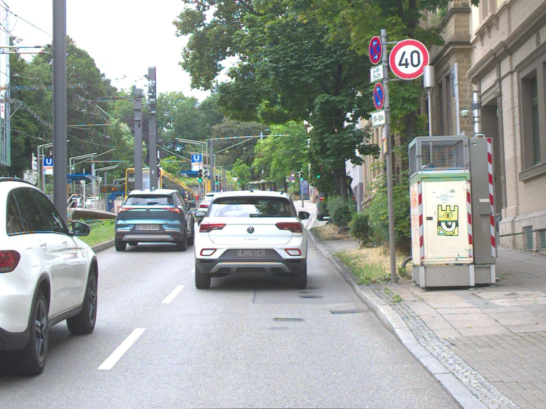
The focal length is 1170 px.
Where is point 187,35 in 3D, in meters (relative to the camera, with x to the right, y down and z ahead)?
(-2.94, -5.81, 40.29)

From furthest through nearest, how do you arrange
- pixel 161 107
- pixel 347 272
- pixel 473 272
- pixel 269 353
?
pixel 161 107
pixel 347 272
pixel 473 272
pixel 269 353

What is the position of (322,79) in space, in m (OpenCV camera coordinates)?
(1.40, -3.54, 33.29)

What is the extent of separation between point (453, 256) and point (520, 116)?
9789 millimetres

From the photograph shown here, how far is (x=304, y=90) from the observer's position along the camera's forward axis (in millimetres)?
36166

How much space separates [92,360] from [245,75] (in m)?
33.4

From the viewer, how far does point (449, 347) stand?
11536mm

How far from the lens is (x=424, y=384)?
9484 millimetres

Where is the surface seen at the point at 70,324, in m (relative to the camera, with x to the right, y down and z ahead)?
(-1.89, 1.12, 10.92)

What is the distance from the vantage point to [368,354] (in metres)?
11.4

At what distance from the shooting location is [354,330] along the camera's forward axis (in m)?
13.4

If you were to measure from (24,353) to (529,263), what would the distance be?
14488mm

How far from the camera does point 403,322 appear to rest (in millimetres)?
13120

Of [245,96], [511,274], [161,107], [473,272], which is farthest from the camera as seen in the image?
[161,107]

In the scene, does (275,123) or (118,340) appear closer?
(118,340)

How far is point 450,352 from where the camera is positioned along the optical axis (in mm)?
11078

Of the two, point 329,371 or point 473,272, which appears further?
point 473,272

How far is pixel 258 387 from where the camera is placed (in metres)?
9.38

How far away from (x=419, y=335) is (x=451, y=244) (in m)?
3.67

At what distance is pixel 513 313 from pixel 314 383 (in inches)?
187

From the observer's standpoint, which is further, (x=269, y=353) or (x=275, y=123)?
(x=275, y=123)

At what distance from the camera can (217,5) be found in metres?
39.0

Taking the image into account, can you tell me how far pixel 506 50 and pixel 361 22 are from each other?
27.6 ft
